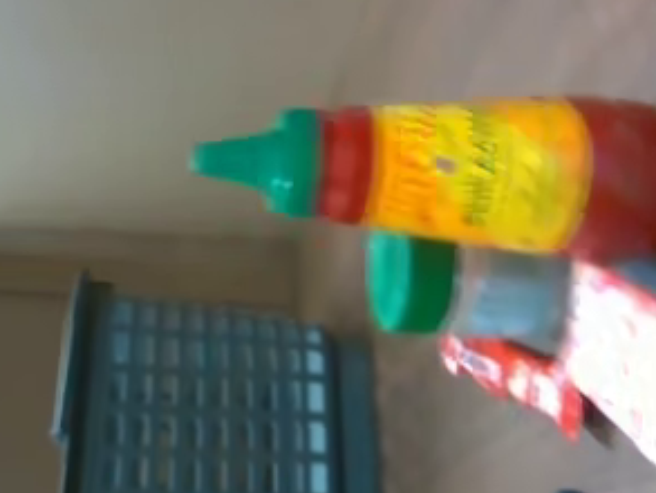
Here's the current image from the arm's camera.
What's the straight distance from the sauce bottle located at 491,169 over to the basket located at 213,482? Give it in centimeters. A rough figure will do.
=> 44 centimeters
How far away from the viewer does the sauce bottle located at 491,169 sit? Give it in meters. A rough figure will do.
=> 0.26 meters
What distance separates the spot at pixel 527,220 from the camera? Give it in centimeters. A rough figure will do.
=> 27 centimeters
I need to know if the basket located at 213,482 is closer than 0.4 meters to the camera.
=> Nope
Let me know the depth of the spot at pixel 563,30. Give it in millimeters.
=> 385 millimeters
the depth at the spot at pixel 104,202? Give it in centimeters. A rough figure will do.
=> 104 centimeters
